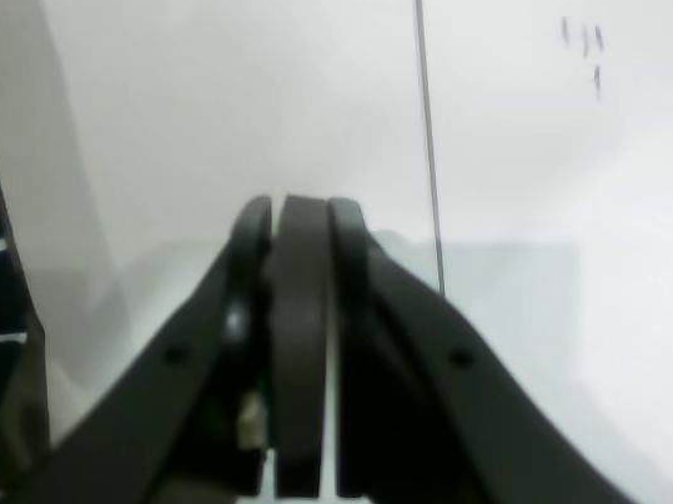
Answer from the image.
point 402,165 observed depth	16.5 centimetres
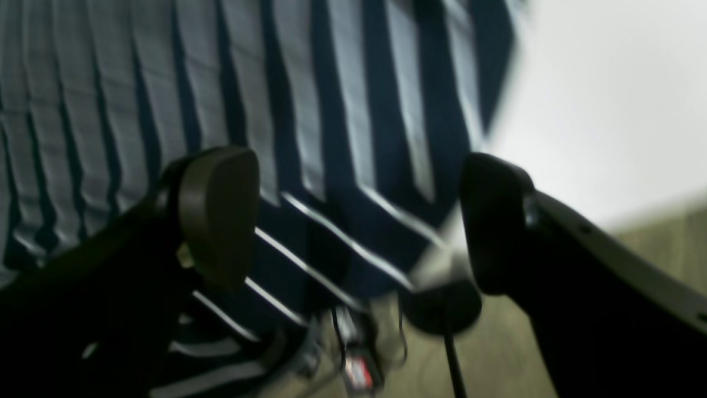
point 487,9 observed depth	15.9 centimetres
